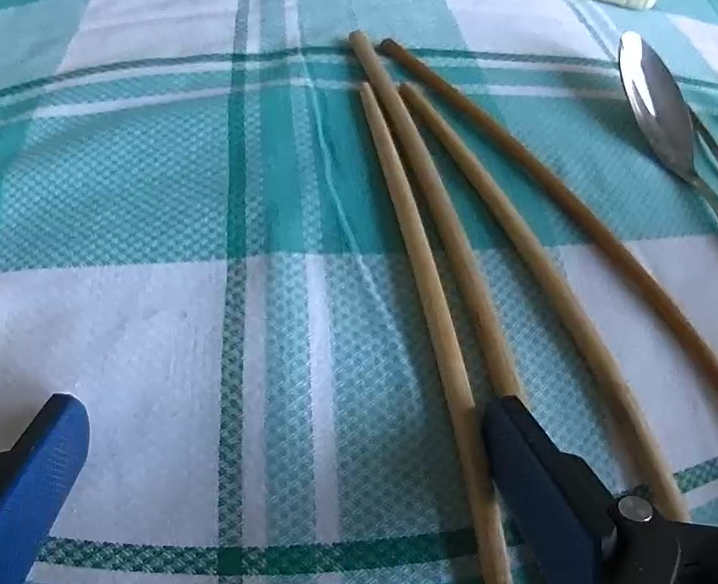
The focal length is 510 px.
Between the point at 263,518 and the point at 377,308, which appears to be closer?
the point at 263,518

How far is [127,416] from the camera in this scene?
0.364 feet

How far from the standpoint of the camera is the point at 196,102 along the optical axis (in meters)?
0.165

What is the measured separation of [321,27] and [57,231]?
13.6cm

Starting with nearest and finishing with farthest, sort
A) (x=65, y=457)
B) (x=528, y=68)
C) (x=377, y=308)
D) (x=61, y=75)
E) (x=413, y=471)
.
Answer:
1. (x=65, y=457)
2. (x=413, y=471)
3. (x=377, y=308)
4. (x=61, y=75)
5. (x=528, y=68)

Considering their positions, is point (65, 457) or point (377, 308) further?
point (377, 308)

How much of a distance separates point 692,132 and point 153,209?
215 millimetres

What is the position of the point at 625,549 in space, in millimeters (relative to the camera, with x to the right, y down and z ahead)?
(45, 42, 67)

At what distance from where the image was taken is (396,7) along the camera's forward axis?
0.683 feet

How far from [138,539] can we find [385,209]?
0.111 metres

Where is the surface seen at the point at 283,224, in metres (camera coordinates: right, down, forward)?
(-0.021, -0.019, 0.142)

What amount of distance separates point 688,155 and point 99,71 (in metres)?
0.245

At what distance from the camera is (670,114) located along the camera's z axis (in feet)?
0.576

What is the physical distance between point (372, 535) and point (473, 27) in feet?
0.676

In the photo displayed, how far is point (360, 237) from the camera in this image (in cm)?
14.3

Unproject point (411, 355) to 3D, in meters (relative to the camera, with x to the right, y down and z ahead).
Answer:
(0.013, 0.016, 0.128)

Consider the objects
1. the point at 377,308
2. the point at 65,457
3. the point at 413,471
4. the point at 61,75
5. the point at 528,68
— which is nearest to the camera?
the point at 65,457

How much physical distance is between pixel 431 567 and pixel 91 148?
0.162m

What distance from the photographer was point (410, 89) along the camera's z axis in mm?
174

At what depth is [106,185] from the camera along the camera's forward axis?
0.144 metres

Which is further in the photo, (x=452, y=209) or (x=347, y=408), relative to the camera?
(x=452, y=209)

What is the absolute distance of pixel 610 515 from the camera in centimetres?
7.4

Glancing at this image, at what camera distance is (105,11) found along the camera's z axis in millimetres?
194
